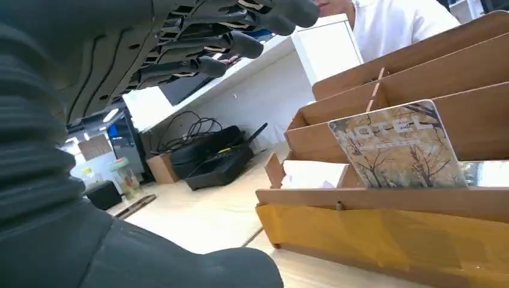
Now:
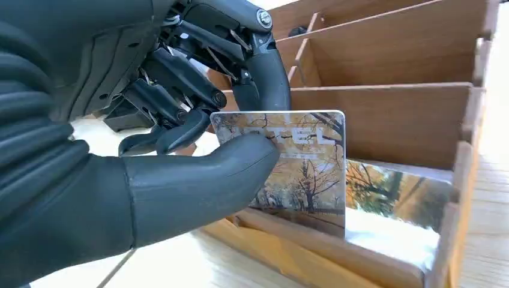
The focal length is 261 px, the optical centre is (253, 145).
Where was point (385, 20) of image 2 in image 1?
[445, 61]
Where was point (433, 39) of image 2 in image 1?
[491, 69]
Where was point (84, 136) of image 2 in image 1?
[164, 195]
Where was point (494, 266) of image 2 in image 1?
out of view
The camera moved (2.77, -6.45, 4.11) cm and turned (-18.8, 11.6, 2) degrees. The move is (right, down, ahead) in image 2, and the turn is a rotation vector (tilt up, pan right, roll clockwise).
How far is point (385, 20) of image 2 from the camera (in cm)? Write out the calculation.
Match in image 1: (445, 61)
Lens distortion: small
Corrected for the turn = (445, 61) rotated by (18.8, -11.6, -2) degrees = (393, -37)
Parallax in y = -37 - 20 = -57 px
Pixels from centre = -37 - 145 = -182 px
Depth = (focal length × move down - pixels from centre × move ahead) / parallax = (261 × (-6.45) - (-182) × 4.11) / (-57) = (-1683.45 - (-748.02)) / (-57) = -935.43 / (-57) = 16.4 cm
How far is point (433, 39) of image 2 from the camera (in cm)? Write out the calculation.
Match in image 1: (491, 69)
Lens distortion: small
Corrected for the turn = (491, 69) rotated by (18.8, -11.6, -2) degrees = (432, -24)
Parallax in y = -24 - 39 = -63 px
Pixels from centre = -24 - 145 = -169 px
Depth = (focal length × move down - pixels from centre × move ahead) / parallax = (261 × (-6.45) - (-169) × 4.11) / (-63) = (-1683.45 - (-694.59)) / (-63) = -988.86 / (-63) = 15.7 cm
